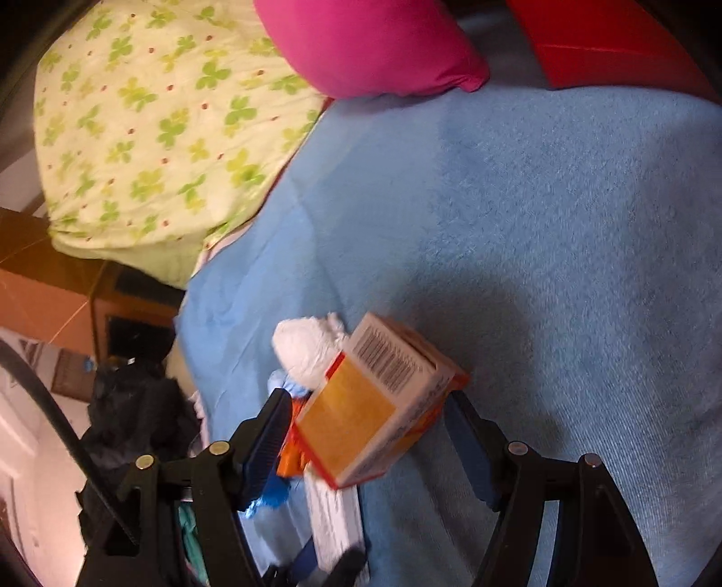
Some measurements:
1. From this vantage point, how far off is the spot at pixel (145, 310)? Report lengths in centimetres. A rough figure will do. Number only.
75
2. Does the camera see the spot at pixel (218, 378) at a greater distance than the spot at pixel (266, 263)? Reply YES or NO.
YES
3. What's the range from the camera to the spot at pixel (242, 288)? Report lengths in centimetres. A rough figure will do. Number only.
46
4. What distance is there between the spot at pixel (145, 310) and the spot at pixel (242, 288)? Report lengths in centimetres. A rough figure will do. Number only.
62
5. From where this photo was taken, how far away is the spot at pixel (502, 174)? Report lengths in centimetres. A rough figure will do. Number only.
14
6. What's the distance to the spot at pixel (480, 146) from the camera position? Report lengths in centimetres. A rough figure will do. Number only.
15
